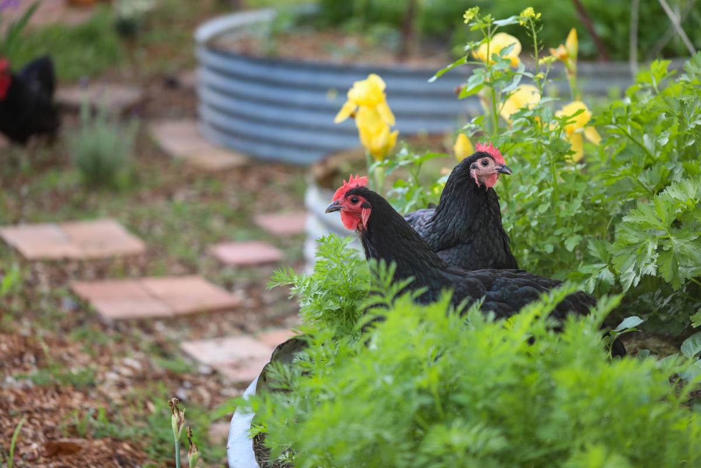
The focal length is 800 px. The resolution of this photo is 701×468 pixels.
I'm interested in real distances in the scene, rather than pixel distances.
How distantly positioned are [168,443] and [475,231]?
1391 mm

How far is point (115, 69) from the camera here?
8.95 m

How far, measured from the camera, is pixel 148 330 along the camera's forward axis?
3.83m

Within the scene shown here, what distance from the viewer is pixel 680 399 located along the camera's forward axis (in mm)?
1170

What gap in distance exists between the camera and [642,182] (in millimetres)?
2014

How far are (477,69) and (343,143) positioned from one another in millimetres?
4001

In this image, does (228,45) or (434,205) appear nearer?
(434,205)

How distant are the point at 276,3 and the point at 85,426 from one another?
29.0ft

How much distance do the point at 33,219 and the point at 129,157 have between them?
1.25 metres

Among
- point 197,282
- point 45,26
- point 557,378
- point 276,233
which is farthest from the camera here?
point 45,26

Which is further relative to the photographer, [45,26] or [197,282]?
[45,26]

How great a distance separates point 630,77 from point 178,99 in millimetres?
4685

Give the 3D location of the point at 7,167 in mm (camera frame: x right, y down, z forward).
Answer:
(-2577, -498, 6012)

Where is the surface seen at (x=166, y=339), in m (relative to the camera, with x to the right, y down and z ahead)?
(-0.87, 0.50, 3.77)

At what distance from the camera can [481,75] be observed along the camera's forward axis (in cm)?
206

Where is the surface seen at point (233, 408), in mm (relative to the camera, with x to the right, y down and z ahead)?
(-192, 285, 1311)

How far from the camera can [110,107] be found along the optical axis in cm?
739

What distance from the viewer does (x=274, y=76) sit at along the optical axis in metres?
6.14

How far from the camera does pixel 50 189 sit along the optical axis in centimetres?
567

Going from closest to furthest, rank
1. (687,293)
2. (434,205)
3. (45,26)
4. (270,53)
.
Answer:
(687,293), (434,205), (270,53), (45,26)

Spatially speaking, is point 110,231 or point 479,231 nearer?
point 479,231

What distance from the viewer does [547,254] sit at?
220cm

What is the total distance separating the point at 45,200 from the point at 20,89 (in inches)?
41.1
